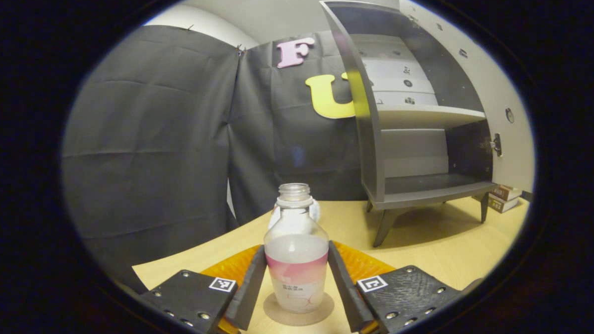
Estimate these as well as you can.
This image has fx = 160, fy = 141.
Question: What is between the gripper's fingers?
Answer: A bottle with a pink label

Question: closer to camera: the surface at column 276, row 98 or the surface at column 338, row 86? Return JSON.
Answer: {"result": "surface at column 338, row 86"}

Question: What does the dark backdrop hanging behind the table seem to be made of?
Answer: It seems to be made of black fabric.

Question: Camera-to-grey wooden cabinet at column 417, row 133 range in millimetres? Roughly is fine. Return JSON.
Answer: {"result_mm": 441}

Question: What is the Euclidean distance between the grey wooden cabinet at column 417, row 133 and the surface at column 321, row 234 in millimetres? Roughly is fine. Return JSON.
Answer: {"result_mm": 558}

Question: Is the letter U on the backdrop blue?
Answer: No, the letter U is yellow.

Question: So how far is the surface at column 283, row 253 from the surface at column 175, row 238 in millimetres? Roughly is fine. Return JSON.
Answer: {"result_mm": 824}

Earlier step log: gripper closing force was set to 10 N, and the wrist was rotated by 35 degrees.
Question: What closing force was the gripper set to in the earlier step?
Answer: The gripper closing force was set to 10 N.

